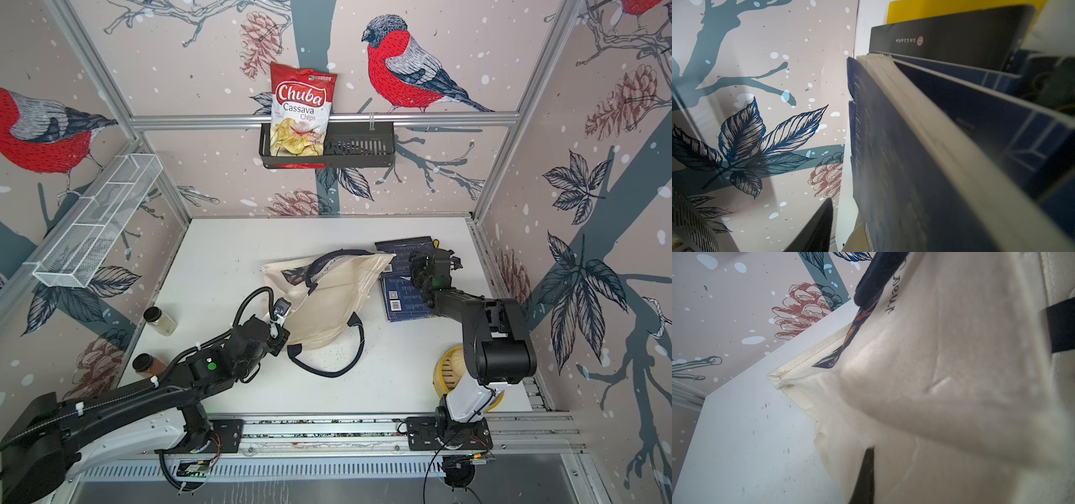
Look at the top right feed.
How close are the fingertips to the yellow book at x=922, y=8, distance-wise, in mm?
Roughly 166 millimetres
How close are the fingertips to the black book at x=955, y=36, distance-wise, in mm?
Roughly 116 millimetres
